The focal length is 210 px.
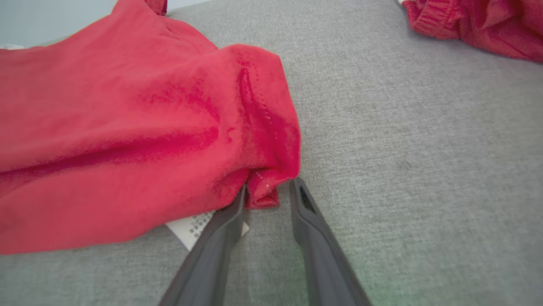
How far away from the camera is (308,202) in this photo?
0.083 meters

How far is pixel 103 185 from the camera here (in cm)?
9.4

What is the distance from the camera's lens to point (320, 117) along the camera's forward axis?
115mm

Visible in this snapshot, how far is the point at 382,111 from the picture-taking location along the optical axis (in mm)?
113

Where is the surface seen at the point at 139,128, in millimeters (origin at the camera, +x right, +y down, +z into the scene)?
(-63, -12, 100)

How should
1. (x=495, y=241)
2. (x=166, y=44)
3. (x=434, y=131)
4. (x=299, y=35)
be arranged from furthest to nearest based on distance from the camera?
(x=299, y=35), (x=166, y=44), (x=434, y=131), (x=495, y=241)

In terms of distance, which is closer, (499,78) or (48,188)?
(48,188)

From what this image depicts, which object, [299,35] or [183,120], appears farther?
[299,35]

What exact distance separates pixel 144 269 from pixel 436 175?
13.3 cm

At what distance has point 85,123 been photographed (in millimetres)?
113

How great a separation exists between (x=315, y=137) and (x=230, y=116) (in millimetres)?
46

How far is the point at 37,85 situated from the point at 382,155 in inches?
9.08

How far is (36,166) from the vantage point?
9.8 centimetres

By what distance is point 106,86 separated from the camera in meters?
0.131

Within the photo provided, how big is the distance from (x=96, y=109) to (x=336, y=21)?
188 millimetres

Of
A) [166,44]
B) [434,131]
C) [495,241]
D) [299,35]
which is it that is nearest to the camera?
[495,241]

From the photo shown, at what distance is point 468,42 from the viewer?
139 millimetres

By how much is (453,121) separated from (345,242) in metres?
0.087

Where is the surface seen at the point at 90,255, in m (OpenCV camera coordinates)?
(-0.080, 0.045, 0.090)

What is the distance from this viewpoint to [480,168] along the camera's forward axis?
0.298 ft

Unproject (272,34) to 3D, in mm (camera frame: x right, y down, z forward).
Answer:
(2, -99, 171)

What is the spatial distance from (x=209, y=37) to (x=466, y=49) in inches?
7.79
